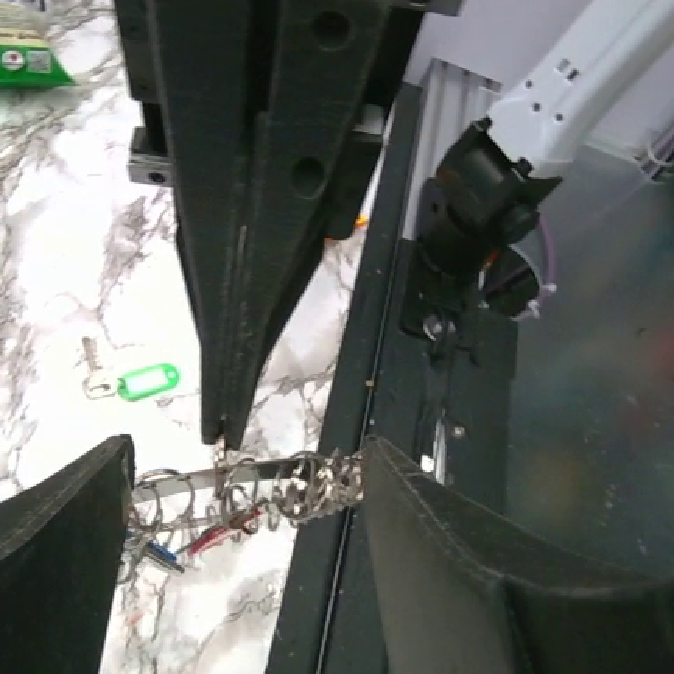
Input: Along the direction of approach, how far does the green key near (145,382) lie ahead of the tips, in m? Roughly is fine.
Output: approx. 0.21 m
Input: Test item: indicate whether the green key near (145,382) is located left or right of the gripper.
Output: left
